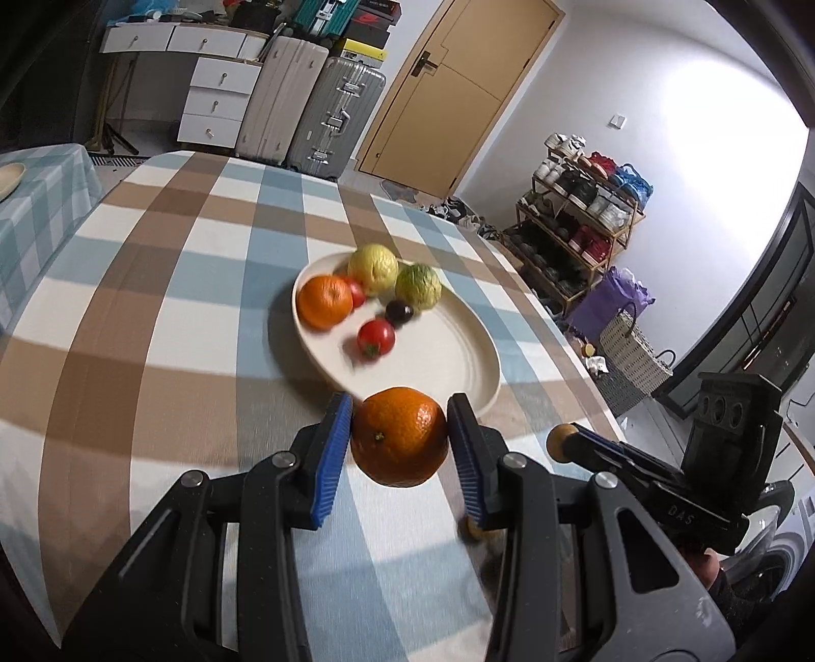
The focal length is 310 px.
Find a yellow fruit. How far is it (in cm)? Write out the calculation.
Pixel: (375, 267)
Edge pixels: (357, 250), (391, 287)
Size in the image = √((391 - 357)² + (287 - 250)²) = 50 px
Actual size ≈ 4.7 cm
Distance from the camera = focal length × actual size / size in the image = 310 × 4.7 / 50 = 29.1 cm
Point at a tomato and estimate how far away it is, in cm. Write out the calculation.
Pixel: (377, 336)
Edge pixels: (358, 347), (394, 329)
Size in the image = √((394 - 358)² + (347 - 329)²) = 40 px
Actual size ≈ 3.1 cm
Distance from the camera = focal length × actual size / size in the image = 310 × 3.1 / 40 = 24.0 cm
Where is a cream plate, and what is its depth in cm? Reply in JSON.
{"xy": [442, 355], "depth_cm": 30.1}
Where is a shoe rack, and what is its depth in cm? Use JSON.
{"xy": [524, 212], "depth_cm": 182.5}
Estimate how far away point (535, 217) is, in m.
1.752
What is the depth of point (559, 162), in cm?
158.2
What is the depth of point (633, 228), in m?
1.424
